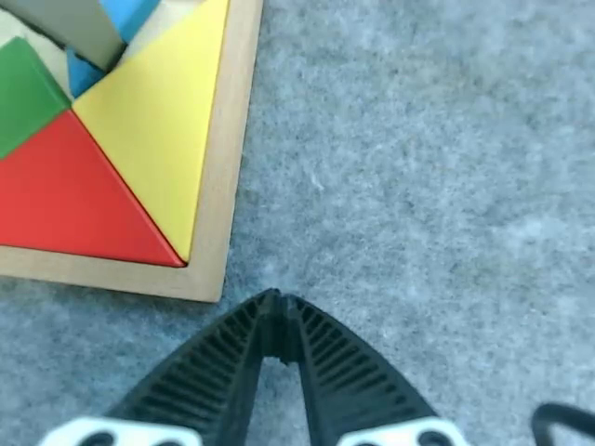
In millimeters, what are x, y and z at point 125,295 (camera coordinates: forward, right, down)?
(141, -61, 24)

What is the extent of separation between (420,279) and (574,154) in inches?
2.50

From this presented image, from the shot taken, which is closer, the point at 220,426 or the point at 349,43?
the point at 220,426

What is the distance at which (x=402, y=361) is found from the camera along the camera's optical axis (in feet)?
0.43

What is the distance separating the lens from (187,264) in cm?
13.3

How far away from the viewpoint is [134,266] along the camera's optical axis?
13.4 centimetres

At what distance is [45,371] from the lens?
0.457 ft

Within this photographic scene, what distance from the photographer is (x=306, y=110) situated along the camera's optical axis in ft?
0.47

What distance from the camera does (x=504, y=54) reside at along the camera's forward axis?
141 mm

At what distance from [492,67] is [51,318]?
0.560ft

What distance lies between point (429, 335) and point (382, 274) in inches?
0.93

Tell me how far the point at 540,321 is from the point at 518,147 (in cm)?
5.5

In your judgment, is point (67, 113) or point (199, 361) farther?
point (67, 113)

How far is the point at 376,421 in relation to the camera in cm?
7.8

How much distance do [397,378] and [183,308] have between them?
7.9 cm

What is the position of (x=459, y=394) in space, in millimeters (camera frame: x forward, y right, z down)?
(128, 46, 52)

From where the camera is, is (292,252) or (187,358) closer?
(187,358)

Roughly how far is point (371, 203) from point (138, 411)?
0.295ft

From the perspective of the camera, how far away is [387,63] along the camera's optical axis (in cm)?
14.5

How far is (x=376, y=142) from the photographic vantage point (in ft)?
0.46

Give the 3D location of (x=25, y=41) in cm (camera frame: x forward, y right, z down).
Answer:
(15.0, -10.1, -6.5)
